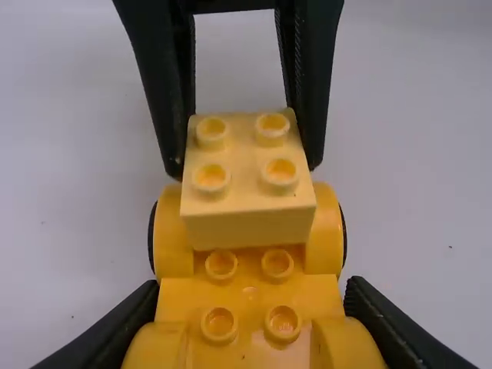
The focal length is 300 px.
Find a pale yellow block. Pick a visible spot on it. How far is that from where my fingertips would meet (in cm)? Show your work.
Where the fingertips would meet: pixel (254, 296), depth: about 9.5 cm
Pale yellow block: pixel (247, 157), depth: about 8.0 cm
Forward = object depth - fingertip depth = 8.0 - 9.5 = -1.5 cm
Right of the fingertips: about -0.2 cm
Down from the fingertips: about -4.2 cm
Straight-line distance = sqrt(forward^2 + right^2 + down^2) = sqrt((-1.5)^2 + (-0.2)^2 + (-4.2)^2) = 4.5 cm
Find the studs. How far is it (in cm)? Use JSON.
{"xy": [222, 264], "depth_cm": 8.7}
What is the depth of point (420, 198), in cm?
13.6
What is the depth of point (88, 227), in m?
0.12
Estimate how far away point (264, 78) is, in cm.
19.9
